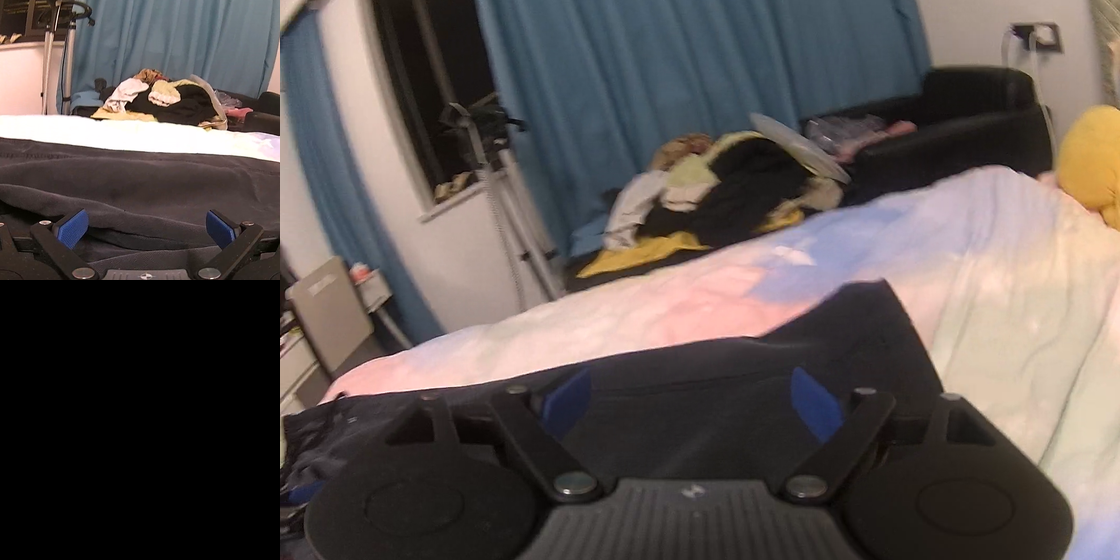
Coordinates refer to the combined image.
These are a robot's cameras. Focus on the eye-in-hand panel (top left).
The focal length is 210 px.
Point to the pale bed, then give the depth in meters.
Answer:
(120, 132), 0.495 meters

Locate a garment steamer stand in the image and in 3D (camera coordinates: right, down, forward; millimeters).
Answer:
(69, 61), at (-375, -425, 1056)

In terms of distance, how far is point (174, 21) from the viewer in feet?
4.43

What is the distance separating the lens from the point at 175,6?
51.21 inches

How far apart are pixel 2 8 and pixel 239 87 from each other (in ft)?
6.82

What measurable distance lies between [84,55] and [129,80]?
0.39 metres

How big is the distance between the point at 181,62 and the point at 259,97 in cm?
86.8

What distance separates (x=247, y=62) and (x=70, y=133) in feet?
5.60

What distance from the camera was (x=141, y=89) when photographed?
1190mm

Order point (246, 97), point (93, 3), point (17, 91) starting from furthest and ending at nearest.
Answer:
point (246, 97)
point (17, 91)
point (93, 3)

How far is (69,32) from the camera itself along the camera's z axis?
0.99 m

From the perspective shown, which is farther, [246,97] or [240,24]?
[246,97]

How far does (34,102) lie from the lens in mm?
1436

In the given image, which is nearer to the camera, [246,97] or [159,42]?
[159,42]

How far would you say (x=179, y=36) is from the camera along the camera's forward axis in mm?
1418

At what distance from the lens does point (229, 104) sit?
150.6cm

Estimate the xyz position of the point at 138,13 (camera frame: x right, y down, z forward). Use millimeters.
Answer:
(-14, -872, 1297)

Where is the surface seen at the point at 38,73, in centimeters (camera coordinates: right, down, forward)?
(-72.1, -49.0, 136.1)

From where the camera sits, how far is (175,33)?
55.16 inches
